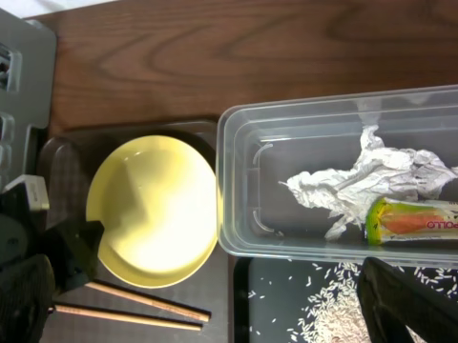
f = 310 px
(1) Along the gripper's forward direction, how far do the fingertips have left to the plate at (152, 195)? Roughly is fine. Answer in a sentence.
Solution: In the pointing direction, the distance still to close between the jaws and the plate at (152, 195) is 0.28 metres.
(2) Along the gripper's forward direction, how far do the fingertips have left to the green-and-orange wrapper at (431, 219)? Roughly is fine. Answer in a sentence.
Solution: In the pointing direction, the distance still to close between the jaws and the green-and-orange wrapper at (431, 219) is 0.17 metres.
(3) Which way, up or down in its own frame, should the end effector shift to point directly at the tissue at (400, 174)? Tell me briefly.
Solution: Shift down.
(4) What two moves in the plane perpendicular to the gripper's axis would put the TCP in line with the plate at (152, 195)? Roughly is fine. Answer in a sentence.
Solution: It's 0.07 metres left and 0.13 metres down in the gripper's frame.
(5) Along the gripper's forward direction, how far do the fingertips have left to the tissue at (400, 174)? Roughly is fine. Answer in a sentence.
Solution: In the pointing direction, the distance still to close between the jaws and the tissue at (400, 174) is 0.20 metres.
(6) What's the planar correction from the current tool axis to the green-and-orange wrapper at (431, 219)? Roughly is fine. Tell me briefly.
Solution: Shift 0.21 metres right and 0.09 metres down.
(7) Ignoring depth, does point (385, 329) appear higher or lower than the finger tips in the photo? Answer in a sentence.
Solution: Point (385, 329) is lower in the photo.
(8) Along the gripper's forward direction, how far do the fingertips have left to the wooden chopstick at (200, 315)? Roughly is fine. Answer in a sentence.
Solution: In the pointing direction, the distance still to close between the jaws and the wooden chopstick at (200, 315) is 0.18 metres.
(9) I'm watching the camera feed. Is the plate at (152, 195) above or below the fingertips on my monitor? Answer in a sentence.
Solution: The plate at (152, 195) appears above the fingertips in the picture.
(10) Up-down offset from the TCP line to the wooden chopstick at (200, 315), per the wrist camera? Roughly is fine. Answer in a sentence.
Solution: The TCP, moving up or down in the tool frame to center on the wooden chopstick at (200, 315), needs to go 0.23 metres down.
